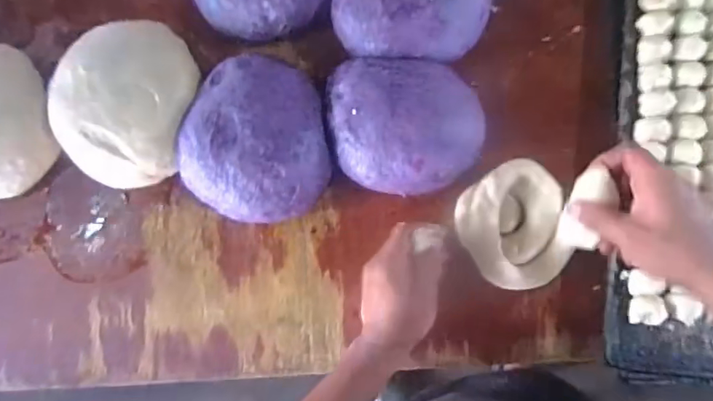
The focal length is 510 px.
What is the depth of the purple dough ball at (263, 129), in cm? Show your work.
Edge pixels: (256, 54), (257, 225)
Actual size ≈ 17.9 cm
Apparent size = √((257 - 256)² + (225 - 54)²) = 171 px
Distance = focal length · actual size / apparent size = 510 · 17.9 / 171 = 53.4 cm
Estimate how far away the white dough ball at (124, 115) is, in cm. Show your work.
Edge pixels: (123, 20), (123, 190)
Actual size ≈ 18.2 cm
Apparent size = 190 - 20 = 170 px
Distance = focal length · actual size / apparent size = 510 · 18.2 / 170 = 54.6 cm
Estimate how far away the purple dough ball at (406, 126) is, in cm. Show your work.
Edge pixels: (328, 126), (487, 126)
Actual size ≈ 16.1 cm
Apparent size = 487 - 328 = 159 px
Distance = focal length · actual size / apparent size = 510 · 16.1 / 159 = 51.6 cm
